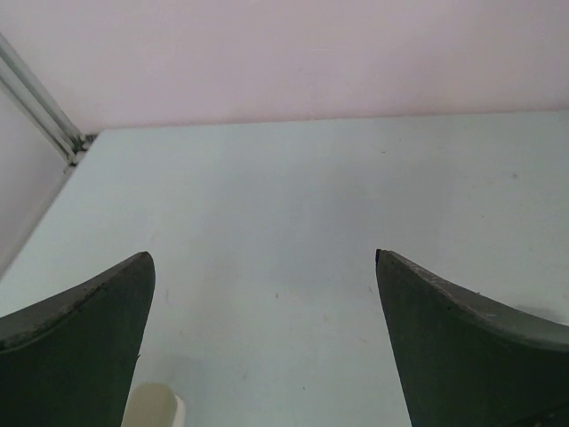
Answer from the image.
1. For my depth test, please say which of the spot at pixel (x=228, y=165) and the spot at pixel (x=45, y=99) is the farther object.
The spot at pixel (x=45, y=99)
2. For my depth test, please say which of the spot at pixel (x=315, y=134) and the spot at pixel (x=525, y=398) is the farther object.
The spot at pixel (x=315, y=134)
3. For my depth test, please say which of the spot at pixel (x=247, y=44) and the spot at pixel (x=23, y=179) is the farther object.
The spot at pixel (x=23, y=179)
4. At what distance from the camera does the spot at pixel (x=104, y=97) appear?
19 in
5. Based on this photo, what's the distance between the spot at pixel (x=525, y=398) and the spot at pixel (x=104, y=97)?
21 in
